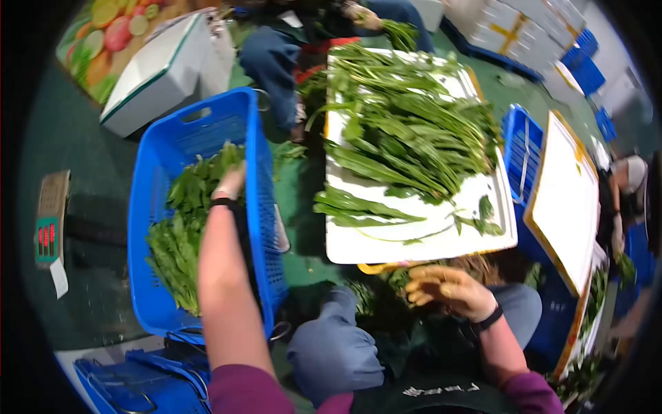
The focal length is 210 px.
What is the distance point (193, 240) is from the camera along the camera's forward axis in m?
0.435

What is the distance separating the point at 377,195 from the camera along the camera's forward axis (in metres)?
0.433

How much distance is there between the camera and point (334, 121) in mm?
446

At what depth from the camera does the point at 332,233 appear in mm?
385

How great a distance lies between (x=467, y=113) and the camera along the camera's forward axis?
0.438 m

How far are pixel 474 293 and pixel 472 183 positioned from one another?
289mm

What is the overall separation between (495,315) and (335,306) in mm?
312

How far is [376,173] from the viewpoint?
0.378 meters

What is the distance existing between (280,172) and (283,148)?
0.103 meters

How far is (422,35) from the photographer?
61.3 centimetres

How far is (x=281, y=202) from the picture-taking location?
2.533 feet

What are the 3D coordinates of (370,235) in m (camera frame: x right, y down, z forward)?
(0.057, 0.060, 0.401)

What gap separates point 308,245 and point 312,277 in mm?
113

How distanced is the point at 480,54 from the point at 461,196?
1508mm

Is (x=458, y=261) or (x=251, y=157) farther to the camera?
(x=458, y=261)

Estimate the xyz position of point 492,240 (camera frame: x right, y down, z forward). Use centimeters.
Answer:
(35.0, 8.5, 39.2)

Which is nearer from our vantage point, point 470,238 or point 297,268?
point 470,238

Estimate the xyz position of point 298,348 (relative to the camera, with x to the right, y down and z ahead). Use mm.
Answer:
(-64, 220, 263)

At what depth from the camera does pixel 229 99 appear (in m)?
0.469

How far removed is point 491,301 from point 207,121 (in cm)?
82.0

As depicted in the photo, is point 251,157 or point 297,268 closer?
point 251,157
